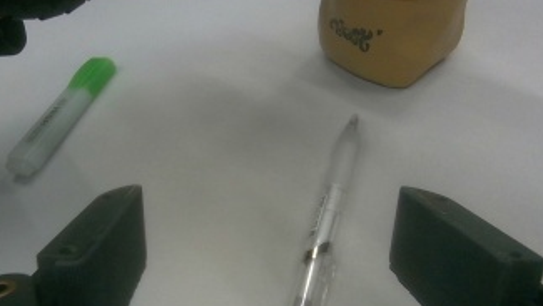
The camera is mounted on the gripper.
**Find the depth of the green-capped highlighter. Use millimetres.**
266 mm.

**What width must the gripper clear to close on the green-capped highlighter? Use millimetres.**
23 mm.

